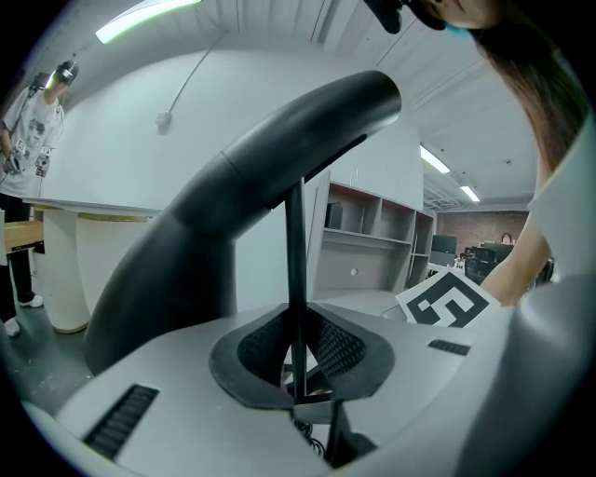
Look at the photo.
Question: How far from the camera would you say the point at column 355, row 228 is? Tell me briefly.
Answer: The camera is 785 mm from the point at column 355, row 228.

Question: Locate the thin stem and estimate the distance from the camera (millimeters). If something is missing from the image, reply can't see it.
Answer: column 295, row 252, 98 mm

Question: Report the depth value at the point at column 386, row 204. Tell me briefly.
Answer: Estimated at 742 mm.

